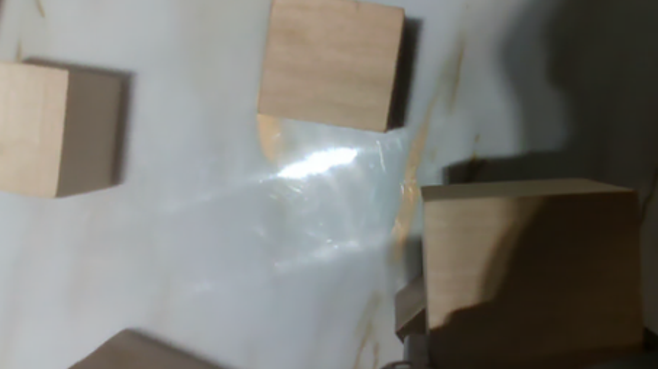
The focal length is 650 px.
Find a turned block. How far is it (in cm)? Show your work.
Position in the image: (28, 115)
Edges: (19, 192), (34, 65)
Size in pixels = √((34 - 19)² + (192 - 65)²) = 128 px
Physical size ≈ 4.9 cm
Depth = focal length × physical size / size in pixels = 650 × 4.9 / 128 = 24.9 cm
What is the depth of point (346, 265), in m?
0.308
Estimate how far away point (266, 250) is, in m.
0.307
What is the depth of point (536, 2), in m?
0.298
